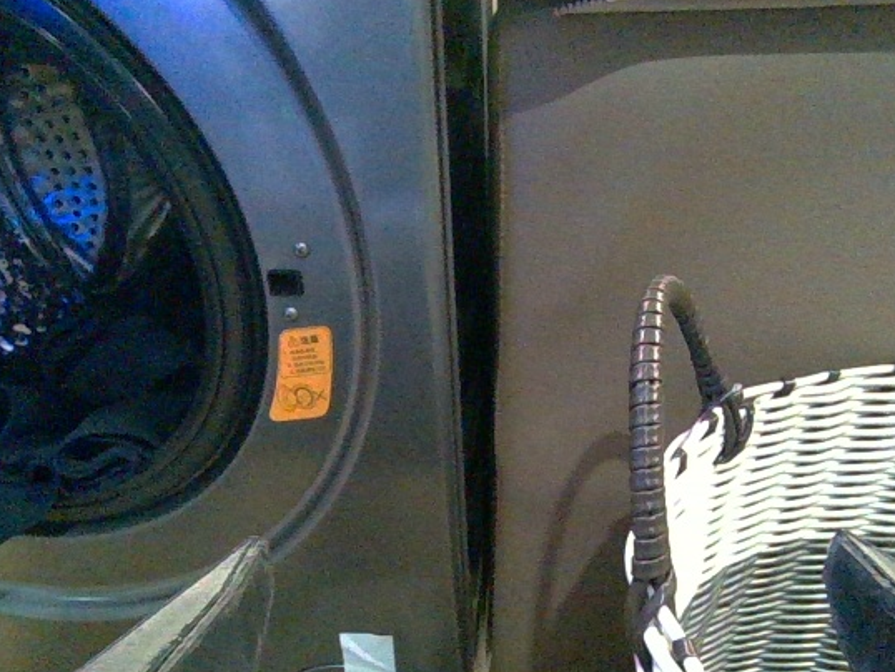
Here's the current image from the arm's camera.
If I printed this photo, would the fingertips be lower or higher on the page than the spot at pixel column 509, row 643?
Higher

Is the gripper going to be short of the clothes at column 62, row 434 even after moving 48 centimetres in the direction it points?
No

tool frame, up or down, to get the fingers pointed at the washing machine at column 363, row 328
Down

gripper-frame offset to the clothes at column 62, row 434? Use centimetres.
Left: 28.8 centimetres, down: 17.0 centimetres, forward: 29.3 centimetres

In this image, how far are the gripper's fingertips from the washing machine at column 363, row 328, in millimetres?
288 millimetres

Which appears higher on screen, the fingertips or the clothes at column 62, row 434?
The clothes at column 62, row 434

